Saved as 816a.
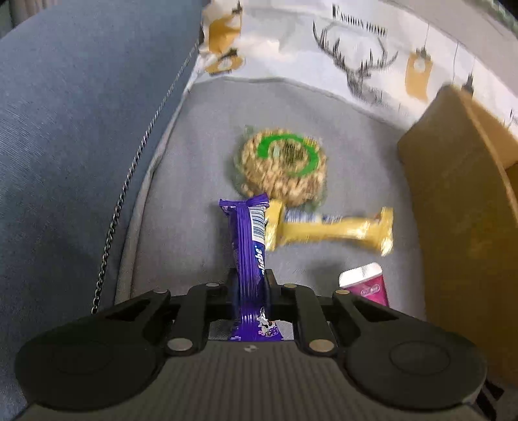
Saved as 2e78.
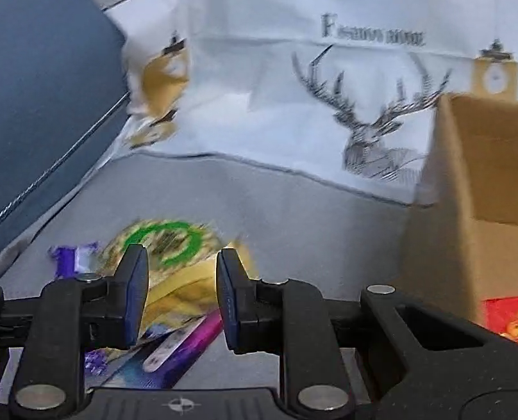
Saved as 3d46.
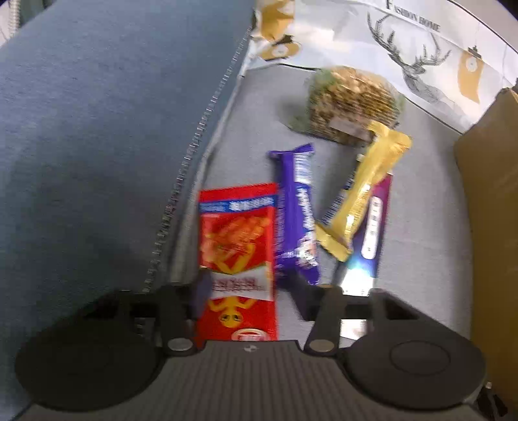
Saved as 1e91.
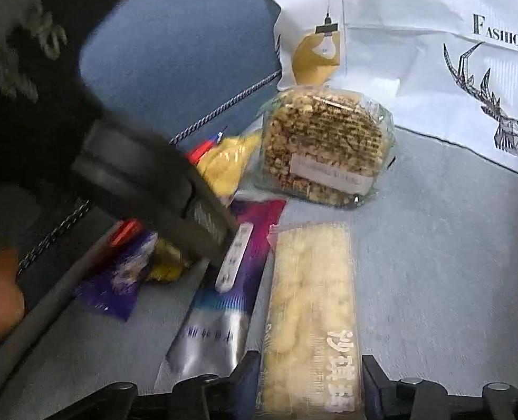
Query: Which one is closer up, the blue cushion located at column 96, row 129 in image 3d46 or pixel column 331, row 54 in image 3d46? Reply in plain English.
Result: Should be the blue cushion located at column 96, row 129 in image 3d46.
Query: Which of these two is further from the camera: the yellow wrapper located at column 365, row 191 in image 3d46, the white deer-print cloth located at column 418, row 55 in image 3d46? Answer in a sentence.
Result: That's the white deer-print cloth.
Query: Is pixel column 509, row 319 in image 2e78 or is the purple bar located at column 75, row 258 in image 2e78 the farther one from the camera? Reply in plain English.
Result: Probably the purple bar located at column 75, row 258 in image 2e78.
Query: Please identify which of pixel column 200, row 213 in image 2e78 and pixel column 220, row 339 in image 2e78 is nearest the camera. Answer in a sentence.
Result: Pixel column 220, row 339 in image 2e78 is nearer the lens.
